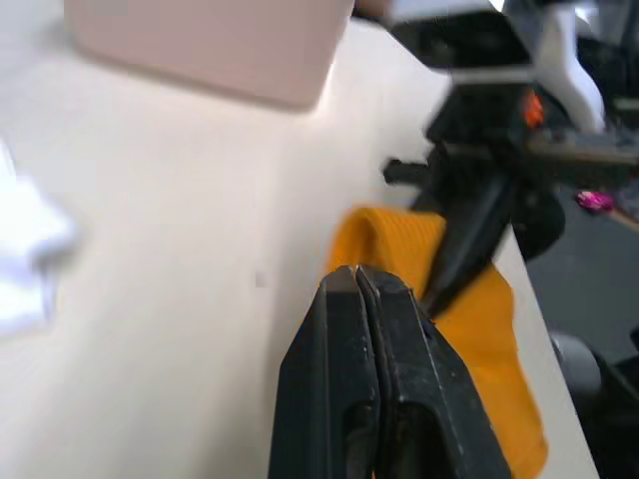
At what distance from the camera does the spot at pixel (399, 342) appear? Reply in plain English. The distance between the lens and the spot at pixel (399, 342) is 6.4 centimeters.
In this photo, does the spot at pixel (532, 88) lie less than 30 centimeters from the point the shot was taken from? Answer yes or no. Yes
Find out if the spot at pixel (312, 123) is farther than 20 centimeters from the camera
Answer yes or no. Yes
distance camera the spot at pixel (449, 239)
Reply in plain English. The z-distance from the camera to the spot at pixel (449, 239) is 13.9 centimeters.
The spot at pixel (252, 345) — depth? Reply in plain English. The distance from the camera to the spot at pixel (252, 345) is 18.3 centimeters.
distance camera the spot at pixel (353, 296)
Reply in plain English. From where the picture was taken, the spot at pixel (353, 296) is about 7.5 centimeters away.
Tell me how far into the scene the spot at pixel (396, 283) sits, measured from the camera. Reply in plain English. Relative to the camera, the spot at pixel (396, 283) sits at a depth of 7.7 centimeters.
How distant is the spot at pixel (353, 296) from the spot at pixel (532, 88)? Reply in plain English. The distance of the spot at pixel (532, 88) from the spot at pixel (353, 296) is about 13.8 centimeters.
